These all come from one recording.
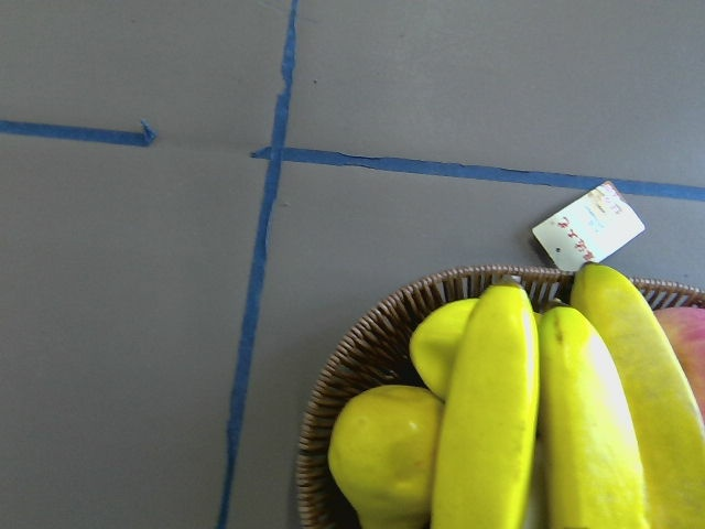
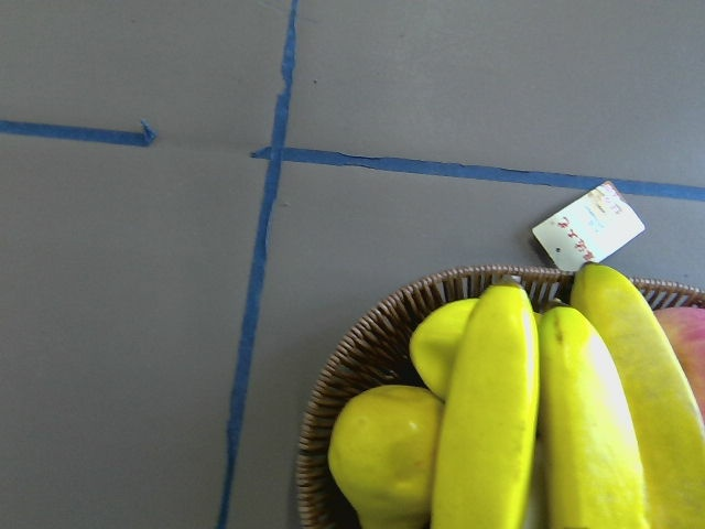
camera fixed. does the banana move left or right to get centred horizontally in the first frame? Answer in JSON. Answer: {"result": "left"}
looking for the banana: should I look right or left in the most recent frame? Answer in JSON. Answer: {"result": "right"}
